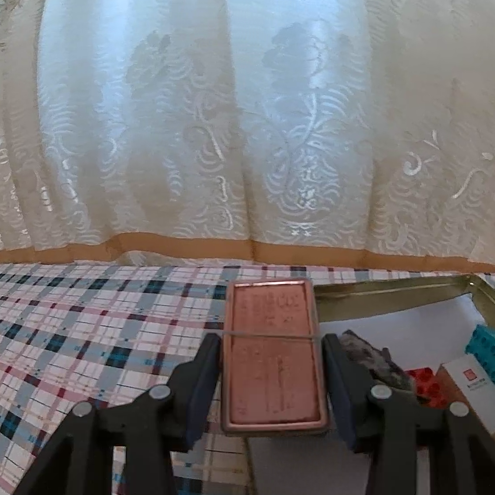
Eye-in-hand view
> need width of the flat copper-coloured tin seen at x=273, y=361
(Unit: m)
0.04 metres
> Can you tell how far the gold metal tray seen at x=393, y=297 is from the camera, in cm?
26 centimetres
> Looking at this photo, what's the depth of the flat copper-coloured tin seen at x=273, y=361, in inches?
4 inches
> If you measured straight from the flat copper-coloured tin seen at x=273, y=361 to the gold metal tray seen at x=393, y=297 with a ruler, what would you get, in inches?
8 inches
